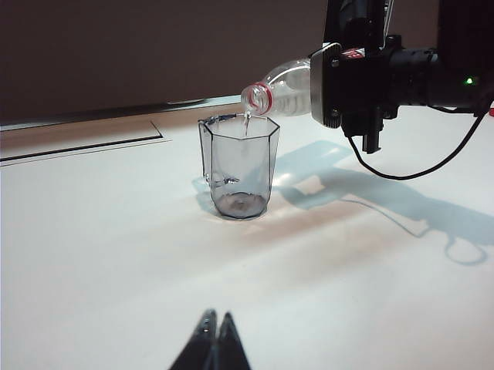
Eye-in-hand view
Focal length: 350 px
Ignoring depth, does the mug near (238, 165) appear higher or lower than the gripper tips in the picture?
The mug near (238, 165) is higher in the picture.
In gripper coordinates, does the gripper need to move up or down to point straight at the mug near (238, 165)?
Move down.
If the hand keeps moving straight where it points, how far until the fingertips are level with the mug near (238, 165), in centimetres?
26.7 cm along the approach axis.
